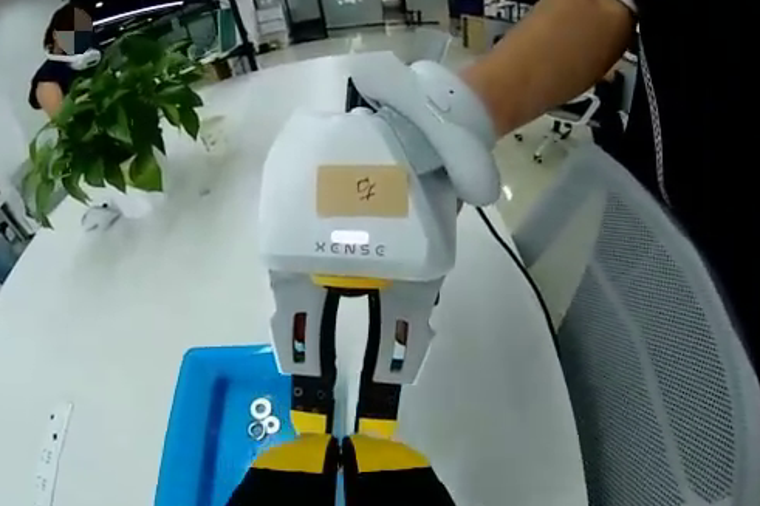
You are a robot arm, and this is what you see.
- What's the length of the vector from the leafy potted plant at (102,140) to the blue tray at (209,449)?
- They're about 47.4 centimetres apart.
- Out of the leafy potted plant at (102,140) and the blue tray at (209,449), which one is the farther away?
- The leafy potted plant.
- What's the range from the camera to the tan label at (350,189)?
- 9.0 centimetres or so.
